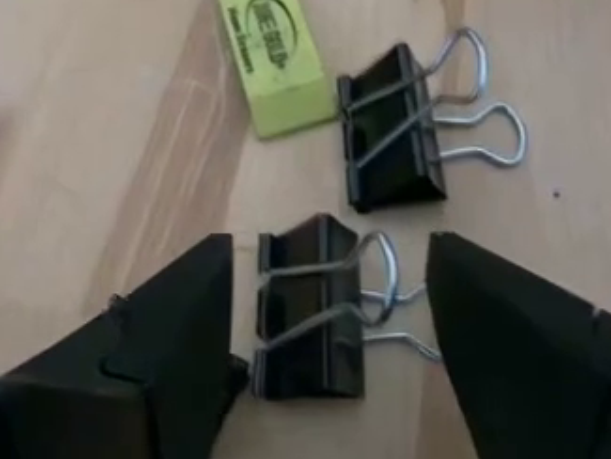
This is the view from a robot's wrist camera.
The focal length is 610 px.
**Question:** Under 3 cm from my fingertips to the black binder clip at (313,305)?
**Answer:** yes

